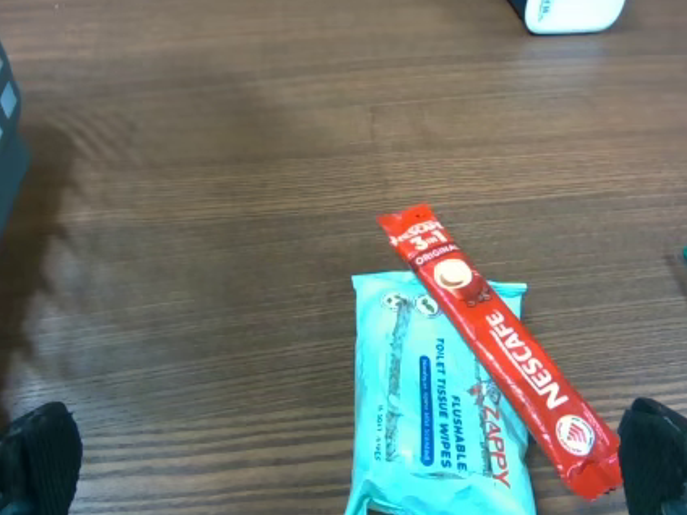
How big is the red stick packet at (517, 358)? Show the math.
Actual span: about 15.1 cm
Edges: (409, 210), (612, 489)
Span in the image = sqrt((612 - 409)^2 + (489 - 210)^2) = 345 px
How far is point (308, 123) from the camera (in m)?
0.37
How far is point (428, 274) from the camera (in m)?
0.25
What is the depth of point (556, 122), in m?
0.38
